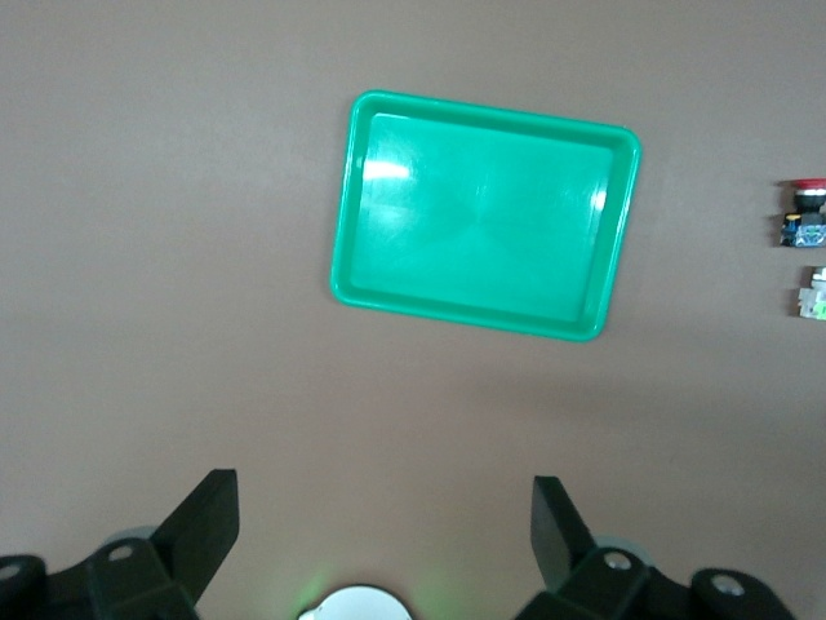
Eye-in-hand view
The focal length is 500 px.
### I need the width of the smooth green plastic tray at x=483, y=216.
33.9 centimeters

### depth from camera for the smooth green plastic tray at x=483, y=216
61.3 centimeters

